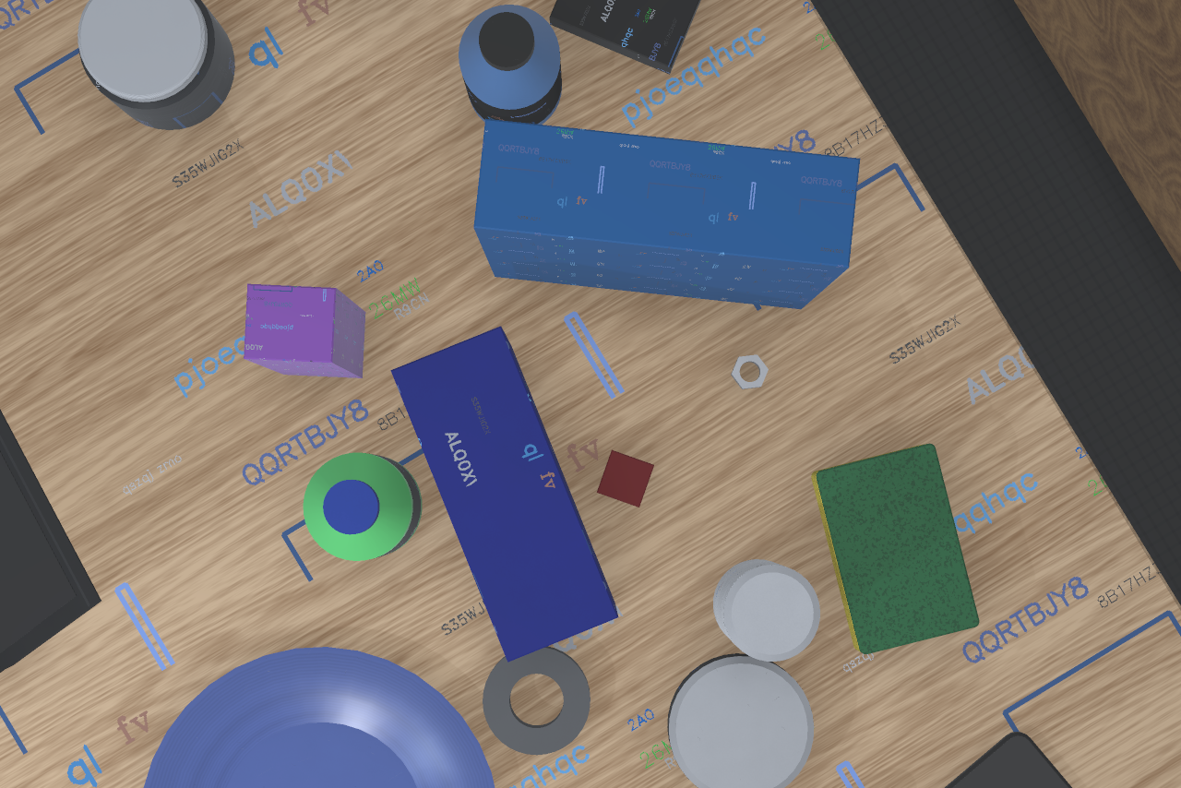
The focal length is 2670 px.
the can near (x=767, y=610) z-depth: 146 cm
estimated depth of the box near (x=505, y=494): 140 cm
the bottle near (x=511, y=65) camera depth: 144 cm
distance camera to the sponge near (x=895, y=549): 156 cm
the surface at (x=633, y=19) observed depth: 158 cm
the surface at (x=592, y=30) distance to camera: 158 cm
